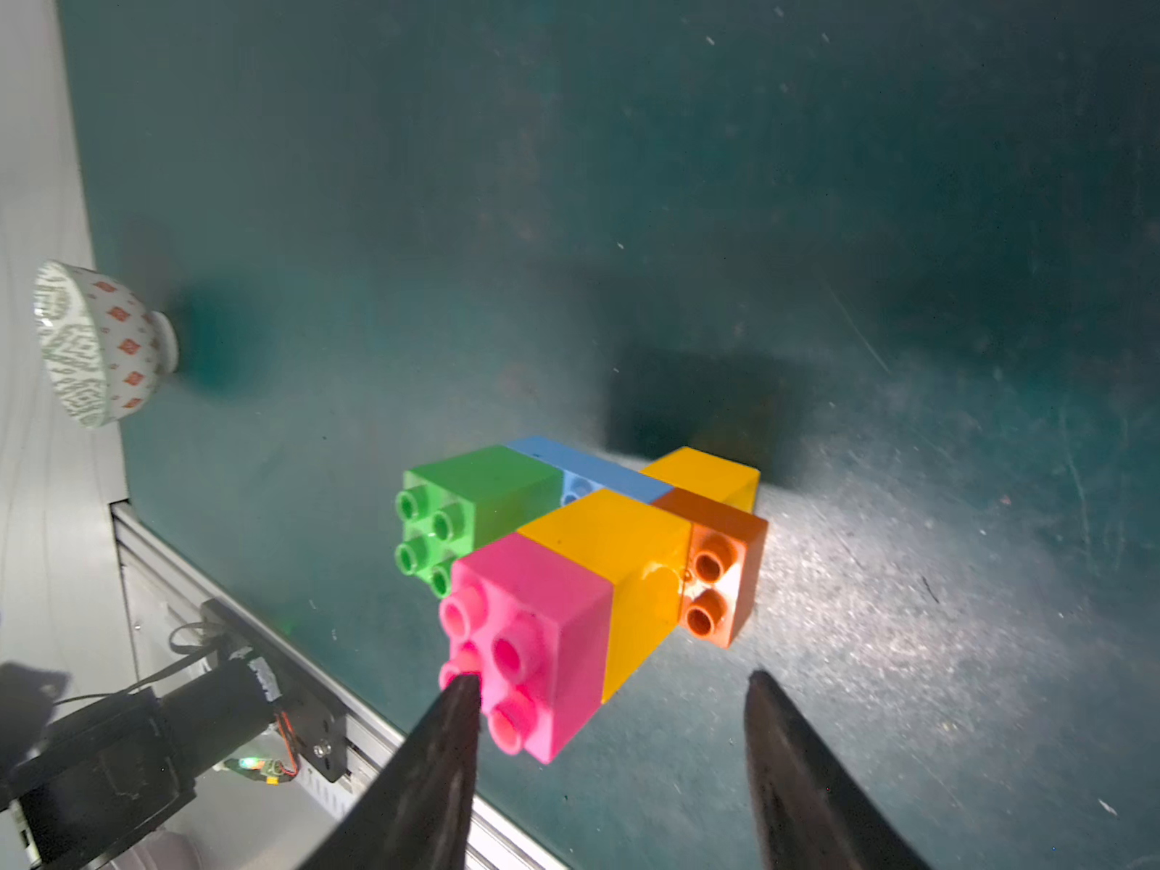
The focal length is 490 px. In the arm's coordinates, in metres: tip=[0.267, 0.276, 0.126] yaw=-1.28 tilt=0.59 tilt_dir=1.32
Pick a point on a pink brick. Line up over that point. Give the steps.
Pink brick: at (531, 640)
Where the gripper would land: (678, 605)
Gap right in the image ≈ -0.015 m
Gap up in the image ≈ 0.010 m (as if seen from straight overhead; perspective puts the point's pixel below the landing spot)
Image right, in the arm's axes = (cos(yaw), sin(yaw)) = (cos(-1.28), sin(-1.28)) = (0.287, -0.958)
Image up, in the arm's axes = (-sin(yaw), cos(yaw)) = (0.958, 0.287)
Move = gap right * image right + gap up * image up = -0.015 * (0.287, -0.958) + 0.010 * (0.958, 0.287) = (0.005, 0.017) m
Goal = tip + move = (0.267, 0.276) + (0.005, 0.017) = (0.272, 0.293) m
Length of the move = sqrt(0.005^2 + 0.017^2) = 0.018 m
Already lined up (within 0.02 m)? 0.018 < 0.02, so yes
